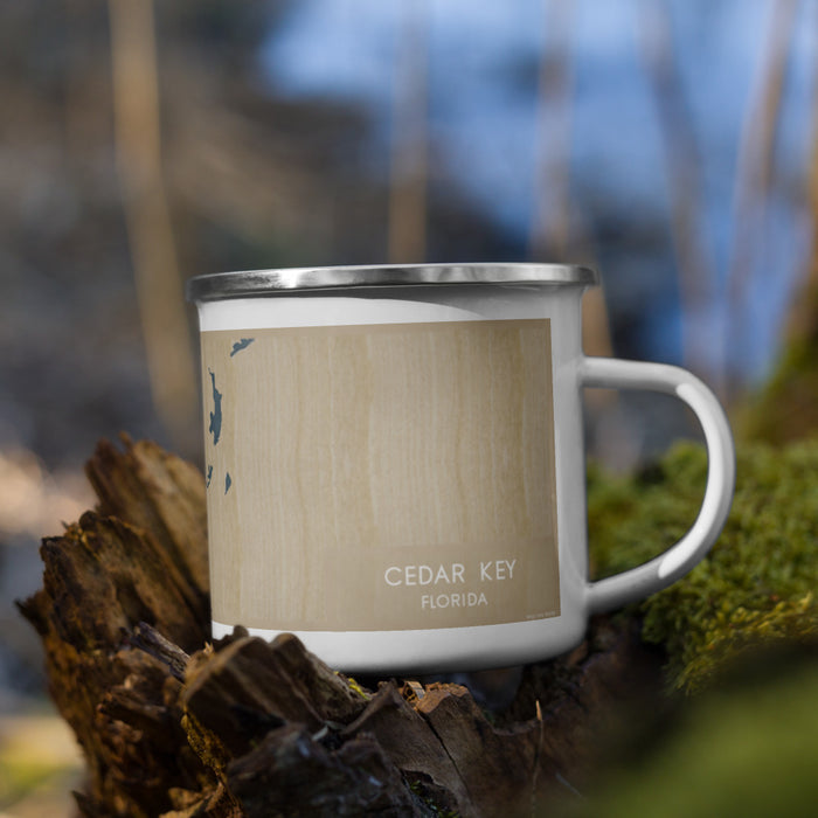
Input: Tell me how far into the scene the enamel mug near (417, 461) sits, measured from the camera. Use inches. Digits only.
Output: 10.6
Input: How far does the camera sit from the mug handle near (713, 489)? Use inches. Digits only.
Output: 11.4
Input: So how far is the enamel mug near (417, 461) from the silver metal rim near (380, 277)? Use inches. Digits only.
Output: 1.5
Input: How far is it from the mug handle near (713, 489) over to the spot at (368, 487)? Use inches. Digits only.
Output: 3.1
